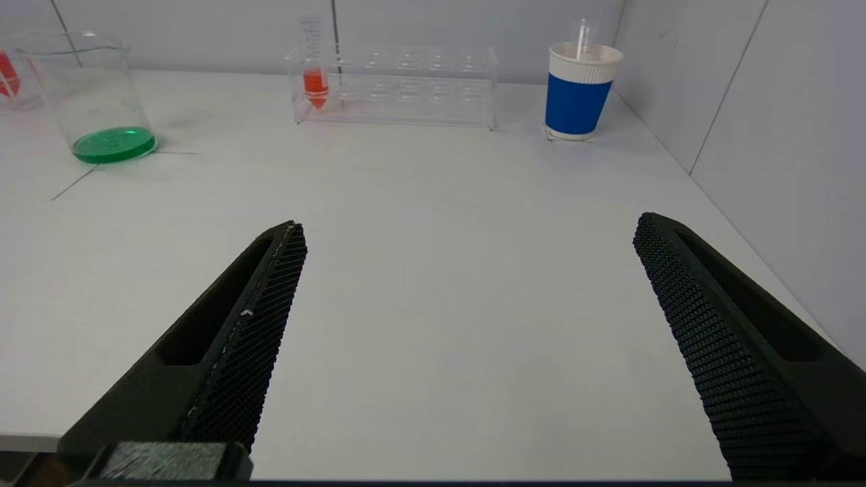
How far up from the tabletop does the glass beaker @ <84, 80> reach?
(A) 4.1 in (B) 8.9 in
A
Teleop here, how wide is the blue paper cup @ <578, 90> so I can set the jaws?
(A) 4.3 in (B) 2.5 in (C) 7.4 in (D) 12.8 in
B
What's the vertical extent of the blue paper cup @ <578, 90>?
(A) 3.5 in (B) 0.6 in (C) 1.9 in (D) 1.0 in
A
